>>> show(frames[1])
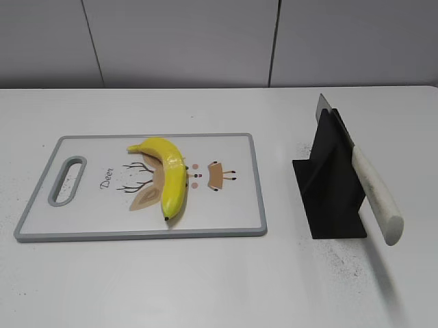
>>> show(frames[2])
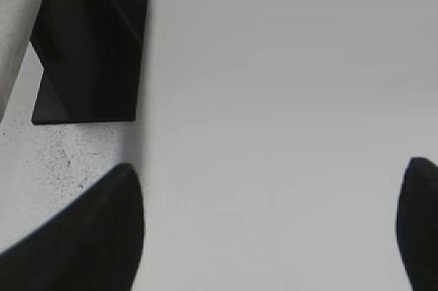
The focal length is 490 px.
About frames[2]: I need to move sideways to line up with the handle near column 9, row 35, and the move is 13.2 centimetres to the left.
